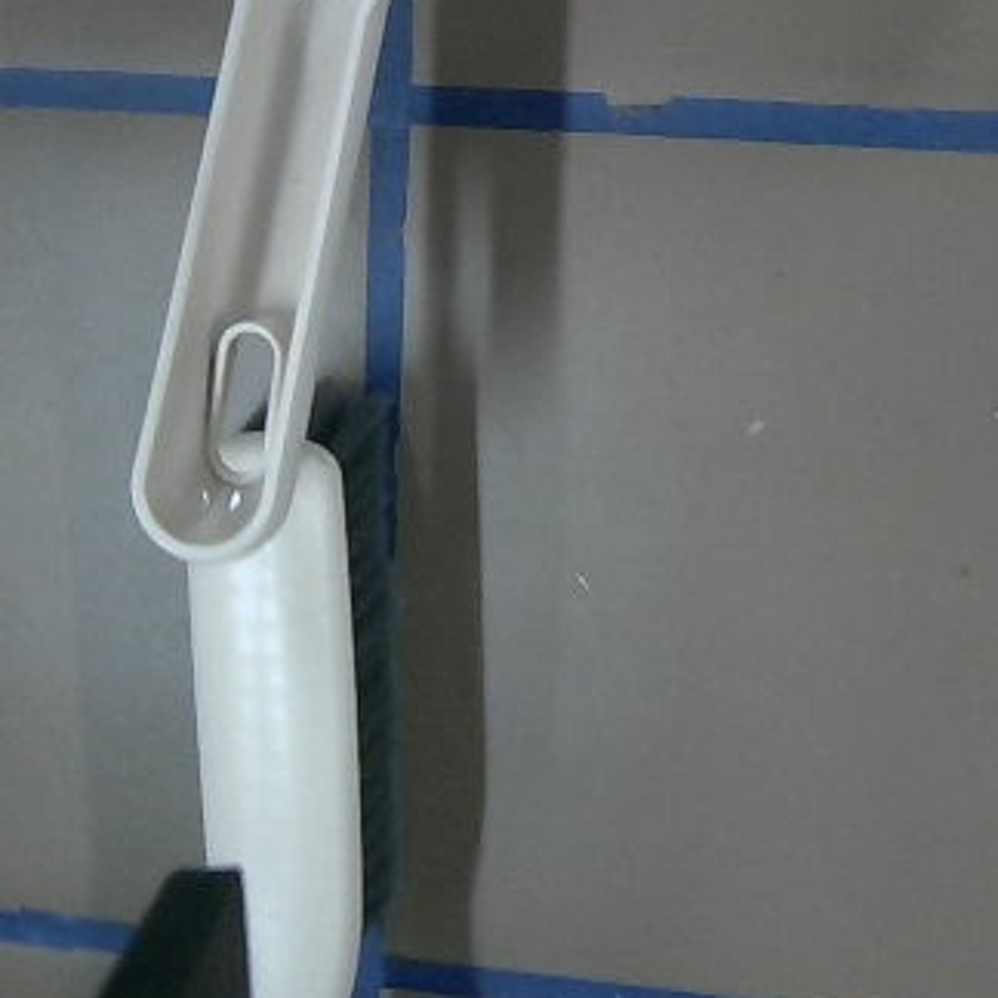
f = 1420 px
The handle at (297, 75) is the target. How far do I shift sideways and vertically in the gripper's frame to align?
Left: 6.9 cm; up: 10.8 cm.

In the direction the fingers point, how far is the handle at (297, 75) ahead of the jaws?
14.3 cm.

